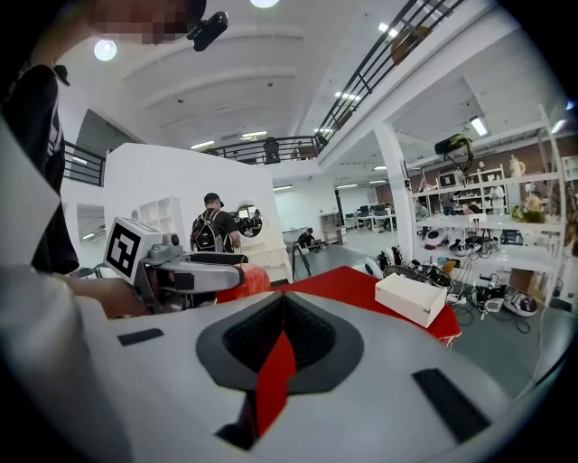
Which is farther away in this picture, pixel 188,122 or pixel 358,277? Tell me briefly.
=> My answer is pixel 188,122.
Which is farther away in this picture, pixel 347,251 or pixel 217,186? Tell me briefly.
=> My answer is pixel 347,251.
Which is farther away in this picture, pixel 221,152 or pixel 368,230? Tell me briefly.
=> My answer is pixel 368,230.
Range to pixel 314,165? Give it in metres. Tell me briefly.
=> That's 4.00 meters.
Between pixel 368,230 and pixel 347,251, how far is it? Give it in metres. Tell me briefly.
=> I get 3.29 meters.
